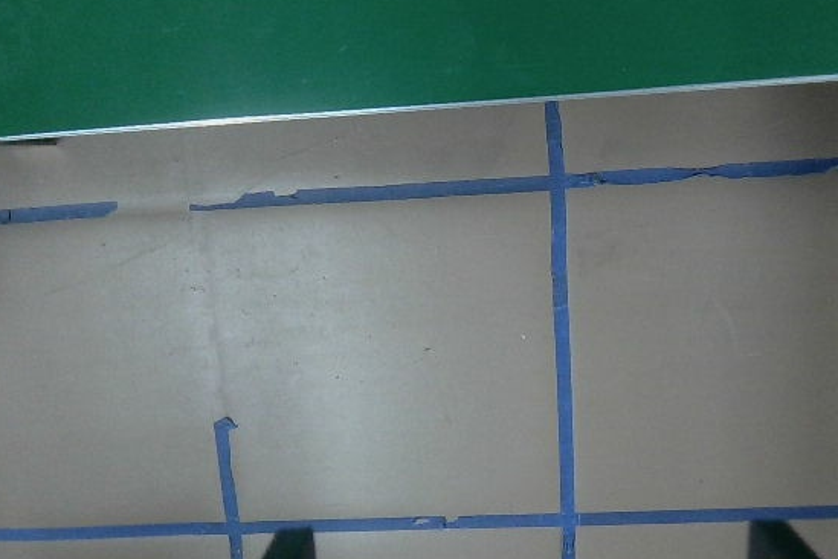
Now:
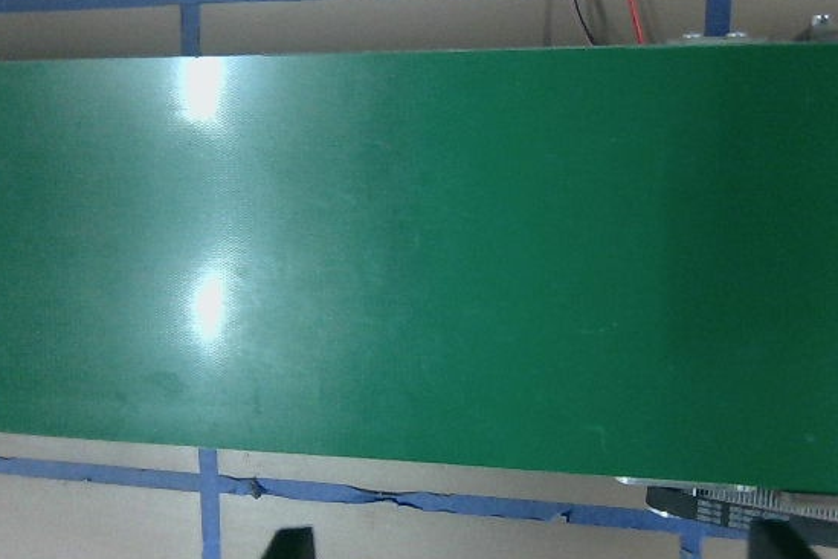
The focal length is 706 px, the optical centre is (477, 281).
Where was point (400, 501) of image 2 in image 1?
[712, 173]
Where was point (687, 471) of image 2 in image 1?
out of view
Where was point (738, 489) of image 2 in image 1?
out of view
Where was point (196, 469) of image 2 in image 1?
[546, 171]
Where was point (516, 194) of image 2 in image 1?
out of view
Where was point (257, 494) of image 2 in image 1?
[598, 184]
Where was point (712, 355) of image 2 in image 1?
out of view
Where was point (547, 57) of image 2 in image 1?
out of view
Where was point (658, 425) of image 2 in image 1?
out of view
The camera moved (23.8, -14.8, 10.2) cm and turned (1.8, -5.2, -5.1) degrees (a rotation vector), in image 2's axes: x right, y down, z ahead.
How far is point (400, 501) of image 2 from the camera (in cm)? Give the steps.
Same point in image 1: (712, 173)
Lens distortion: small
With the camera's turn undone = (712, 173) rotated by (-1.8, 5.2, 5.1) degrees = (793, 217)
Shift in x = 793 - 400 = 393 px
Pixels from centre = 793 - 477 = 316 px
Depth = (focal length × move right - pixels from centre × move ahead) / shift = (706 × 23.8 - 316 × 10.2) / 393 = (16802.8 - 3223.2) / 393 = 13579.6 / 393 = 34.6 cm
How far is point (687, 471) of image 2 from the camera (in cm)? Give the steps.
Same point in image 1: out of view, so can't triangulate
Depth by eye ≈ 24.4 cm
